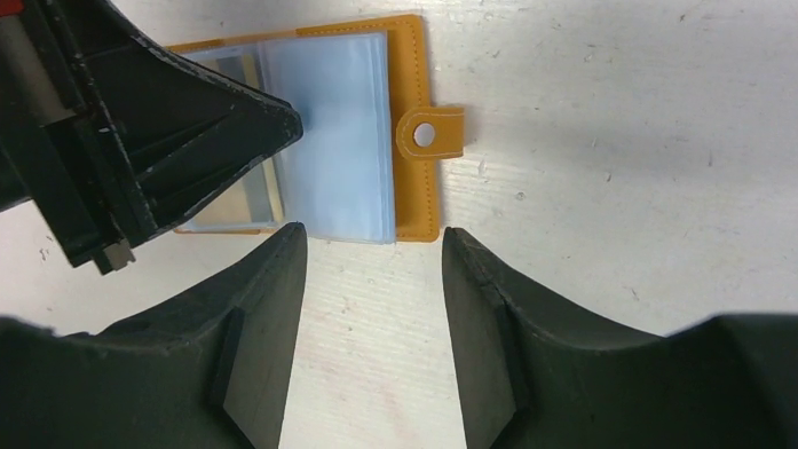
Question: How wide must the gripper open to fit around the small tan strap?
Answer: 1.2 inches

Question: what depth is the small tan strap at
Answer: 8.5 inches

